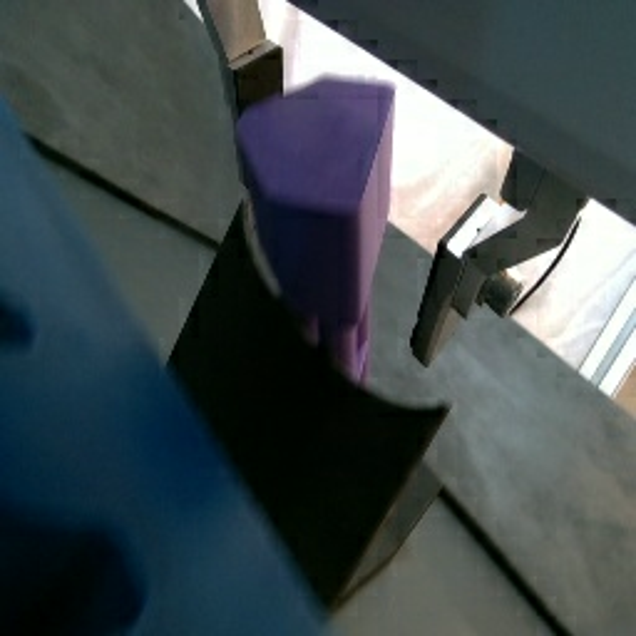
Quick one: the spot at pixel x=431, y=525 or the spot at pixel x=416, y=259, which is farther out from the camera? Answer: The spot at pixel x=416, y=259.
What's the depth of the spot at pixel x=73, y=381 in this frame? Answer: 6.2 cm.
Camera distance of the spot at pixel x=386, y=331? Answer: 42.8 cm.
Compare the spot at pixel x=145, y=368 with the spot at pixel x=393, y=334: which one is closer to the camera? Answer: The spot at pixel x=145, y=368.
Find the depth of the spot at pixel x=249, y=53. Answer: 17.8 cm.
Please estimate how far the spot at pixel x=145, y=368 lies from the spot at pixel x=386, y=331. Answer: 36.9 cm.
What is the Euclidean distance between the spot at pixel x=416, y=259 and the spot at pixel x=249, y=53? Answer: 36.2 cm.
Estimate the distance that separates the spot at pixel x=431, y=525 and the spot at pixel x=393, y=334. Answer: 18.1 cm.
